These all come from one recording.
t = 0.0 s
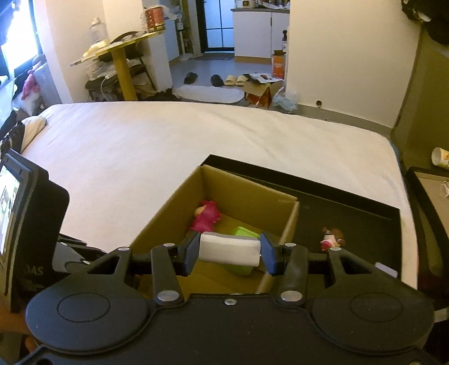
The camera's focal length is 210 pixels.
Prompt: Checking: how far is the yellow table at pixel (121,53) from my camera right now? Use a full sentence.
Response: Measured from the camera, the yellow table at pixel (121,53) is 83.5 cm away.

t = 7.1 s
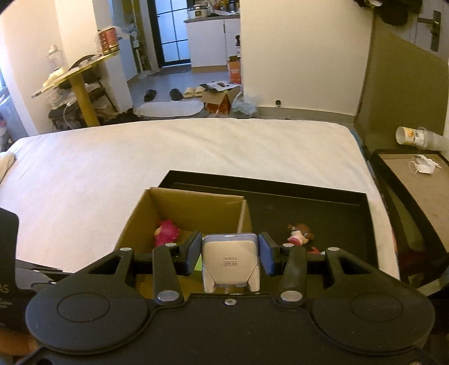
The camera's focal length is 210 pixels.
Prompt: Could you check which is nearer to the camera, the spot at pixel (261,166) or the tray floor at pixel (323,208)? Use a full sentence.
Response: Of the spot at pixel (261,166) and the tray floor at pixel (323,208), the one in front from the camera's view is the tray floor at pixel (323,208).

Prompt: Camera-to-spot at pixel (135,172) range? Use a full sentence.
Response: In camera coordinates, the spot at pixel (135,172) has a depth of 47.7 cm.

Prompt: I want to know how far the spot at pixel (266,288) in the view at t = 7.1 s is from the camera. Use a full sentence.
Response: The spot at pixel (266,288) in the view at t = 7.1 s appears at a camera distance of 26.6 cm.

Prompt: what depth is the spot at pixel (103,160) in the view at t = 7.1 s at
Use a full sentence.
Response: The spot at pixel (103,160) in the view at t = 7.1 s has a depth from the camera of 52.2 cm.

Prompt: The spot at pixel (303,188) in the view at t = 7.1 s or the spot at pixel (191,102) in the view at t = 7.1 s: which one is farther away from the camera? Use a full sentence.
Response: Of the spot at pixel (303,188) in the view at t = 7.1 s and the spot at pixel (191,102) in the view at t = 7.1 s, the camera is farther from the spot at pixel (191,102) in the view at t = 7.1 s.

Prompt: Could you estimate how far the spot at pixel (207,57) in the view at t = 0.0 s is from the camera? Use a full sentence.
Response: The spot at pixel (207,57) in the view at t = 0.0 s appears at a camera distance of 262.6 cm.

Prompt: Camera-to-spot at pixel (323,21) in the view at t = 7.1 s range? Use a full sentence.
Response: The spot at pixel (323,21) in the view at t = 7.1 s has a depth from the camera of 94.5 cm.

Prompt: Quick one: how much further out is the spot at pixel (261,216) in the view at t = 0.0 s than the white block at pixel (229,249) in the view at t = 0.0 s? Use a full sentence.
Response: Relative to the white block at pixel (229,249) in the view at t = 0.0 s, the spot at pixel (261,216) in the view at t = 0.0 s is further back by 18.1 cm.

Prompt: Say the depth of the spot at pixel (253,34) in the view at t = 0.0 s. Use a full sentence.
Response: The z-distance from the camera to the spot at pixel (253,34) in the view at t = 0.0 s is 205.2 cm.

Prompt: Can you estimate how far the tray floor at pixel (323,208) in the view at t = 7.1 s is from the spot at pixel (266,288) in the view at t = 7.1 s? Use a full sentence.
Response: Going straight from the spot at pixel (266,288) in the view at t = 7.1 s to the tray floor at pixel (323,208) in the view at t = 7.1 s covers 18.9 cm.

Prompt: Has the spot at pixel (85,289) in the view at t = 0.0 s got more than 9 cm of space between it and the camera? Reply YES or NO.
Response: NO.

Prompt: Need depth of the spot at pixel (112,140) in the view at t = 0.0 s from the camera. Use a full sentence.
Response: Seen from the camera, the spot at pixel (112,140) in the view at t = 0.0 s lies at a depth of 55.4 cm.

